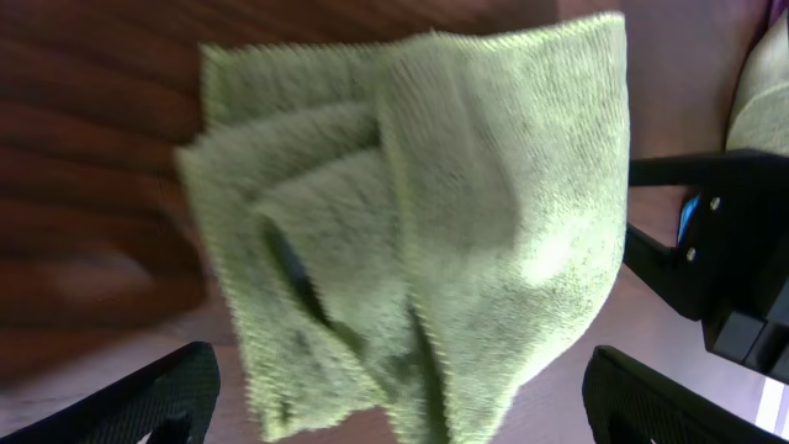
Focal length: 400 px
how far left-right is the fabric at (760, 110) relative to the hand
Measure in cm.
Answer: Right: 31 centimetres
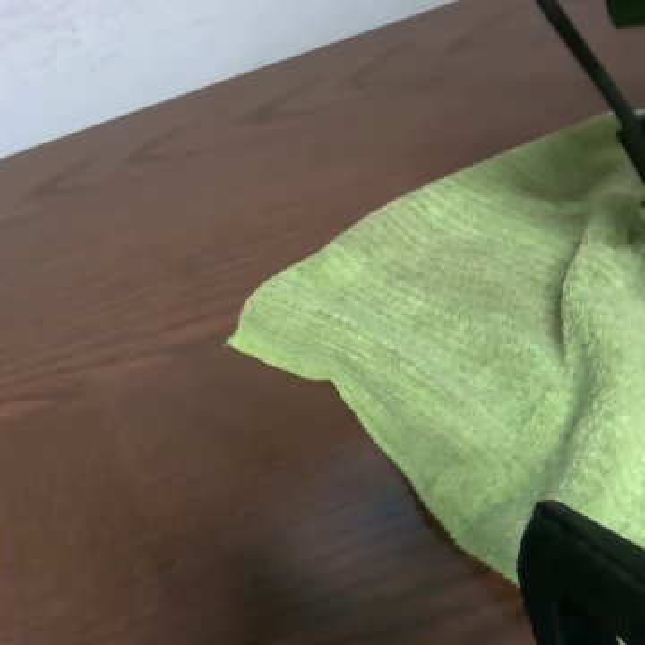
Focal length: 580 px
how far left-right is the green cloth at (563, 357) relative to the hand
Measure in cm.
Answer: Right: 15 centimetres
